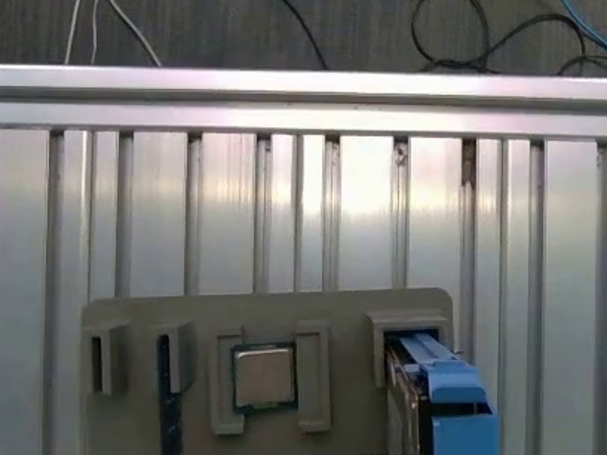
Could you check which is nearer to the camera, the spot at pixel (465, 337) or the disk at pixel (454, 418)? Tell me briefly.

The closer one is the disk at pixel (454, 418).

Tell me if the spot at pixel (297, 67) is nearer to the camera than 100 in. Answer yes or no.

Yes.

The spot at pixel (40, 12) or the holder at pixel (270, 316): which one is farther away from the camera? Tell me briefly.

My answer is the spot at pixel (40, 12).

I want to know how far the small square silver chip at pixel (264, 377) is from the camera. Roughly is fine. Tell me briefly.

I'd say 13 in.

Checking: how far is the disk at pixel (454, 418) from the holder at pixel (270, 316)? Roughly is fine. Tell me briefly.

It's about 7 in.

